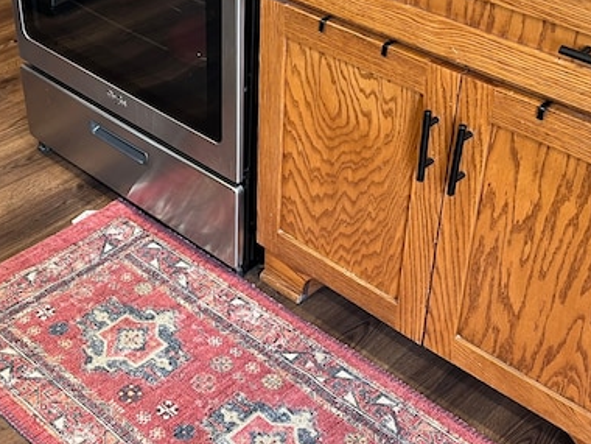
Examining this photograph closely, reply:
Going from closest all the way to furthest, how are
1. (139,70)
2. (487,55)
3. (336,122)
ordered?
1. (487,55)
2. (336,122)
3. (139,70)

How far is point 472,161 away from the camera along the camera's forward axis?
1479 mm

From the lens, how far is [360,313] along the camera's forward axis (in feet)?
6.39

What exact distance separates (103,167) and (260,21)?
2.29 feet

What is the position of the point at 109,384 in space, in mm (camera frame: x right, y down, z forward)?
(-350, 305, 1746)

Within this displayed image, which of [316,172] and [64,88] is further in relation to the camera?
[64,88]

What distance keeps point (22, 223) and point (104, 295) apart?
1.11 feet

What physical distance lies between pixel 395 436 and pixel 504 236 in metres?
0.43

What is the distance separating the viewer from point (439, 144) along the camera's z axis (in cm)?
151

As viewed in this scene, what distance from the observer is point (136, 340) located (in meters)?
1.84

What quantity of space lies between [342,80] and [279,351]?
1.86ft

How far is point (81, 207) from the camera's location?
219 centimetres

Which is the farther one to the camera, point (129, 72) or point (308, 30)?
point (129, 72)

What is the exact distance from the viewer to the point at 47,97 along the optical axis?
7.25 feet

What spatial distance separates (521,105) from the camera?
54.0 inches

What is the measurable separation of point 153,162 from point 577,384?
979 millimetres

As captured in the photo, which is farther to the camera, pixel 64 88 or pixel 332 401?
pixel 64 88

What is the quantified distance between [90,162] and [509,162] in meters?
1.13

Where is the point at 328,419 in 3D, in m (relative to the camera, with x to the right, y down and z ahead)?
(0.06, 0.36, 1.71)

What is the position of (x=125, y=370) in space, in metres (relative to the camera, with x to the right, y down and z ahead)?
(-0.33, 0.28, 1.78)

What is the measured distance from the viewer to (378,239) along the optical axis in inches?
66.9

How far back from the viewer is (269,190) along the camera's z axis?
72.3 inches

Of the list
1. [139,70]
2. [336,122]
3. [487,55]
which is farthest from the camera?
[139,70]
